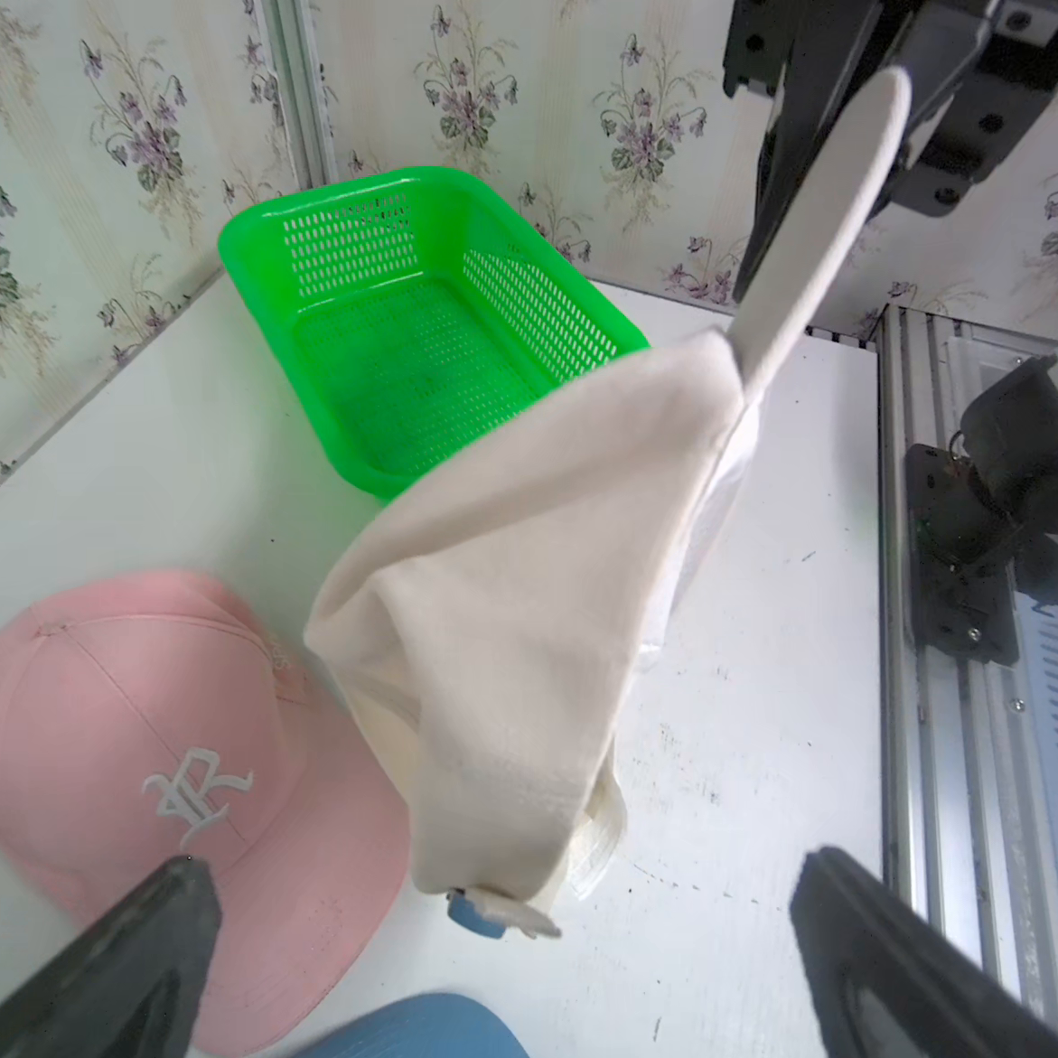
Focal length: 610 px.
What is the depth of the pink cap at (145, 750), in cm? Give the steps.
Real size ~ 24.6 cm
Edge pixels: (15, 620), (354, 959)
Size in pixels = sqrt((354 - 15)**2 + (959 - 620)**2) = 479 px
Distance = focal length * real size / size in pixels = 610 * 24.6 / 479 = 31.3 cm
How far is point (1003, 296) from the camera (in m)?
0.66
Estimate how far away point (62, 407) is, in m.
0.57
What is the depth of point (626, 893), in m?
0.36
